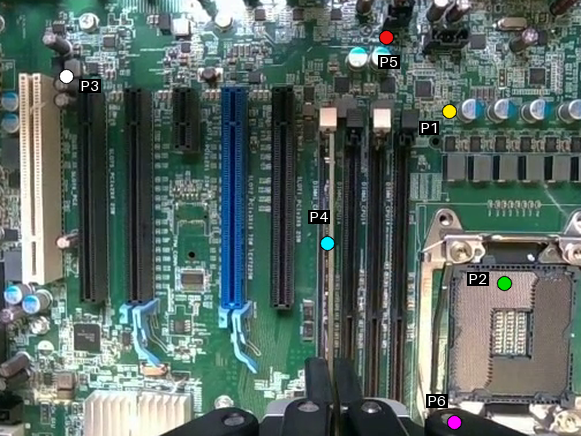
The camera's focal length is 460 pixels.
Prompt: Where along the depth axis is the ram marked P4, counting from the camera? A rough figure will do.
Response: 189 millimeters.

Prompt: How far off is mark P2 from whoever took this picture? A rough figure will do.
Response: I'd estimate 188 millimeters.

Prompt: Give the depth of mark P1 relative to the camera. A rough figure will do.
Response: I'd estimate 185 millimeters.

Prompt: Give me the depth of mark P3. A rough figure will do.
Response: Approximately 191 millimeters.

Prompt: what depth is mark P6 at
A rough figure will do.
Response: 108 millimeters, roughly.

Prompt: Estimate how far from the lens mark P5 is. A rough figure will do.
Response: 185 millimeters or so.

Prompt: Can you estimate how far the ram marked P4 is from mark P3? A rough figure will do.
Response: I get 132 millimeters.

